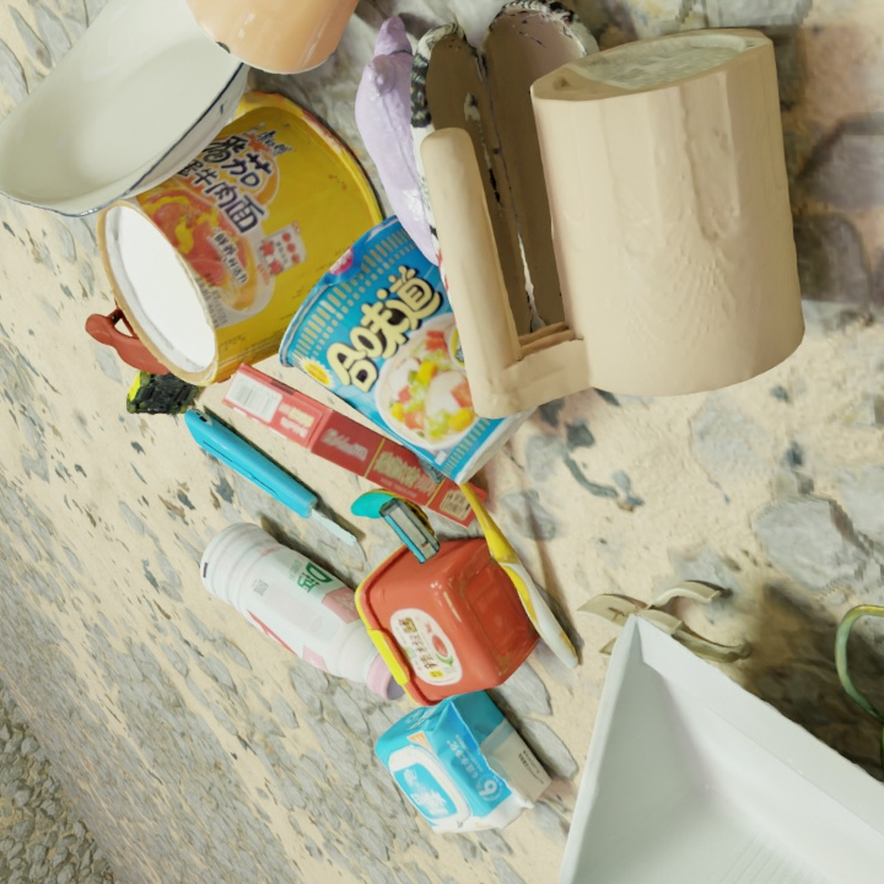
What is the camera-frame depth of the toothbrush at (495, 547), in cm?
62.7
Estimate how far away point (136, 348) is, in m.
0.71
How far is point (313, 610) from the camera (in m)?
0.84
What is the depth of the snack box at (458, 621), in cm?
68.4
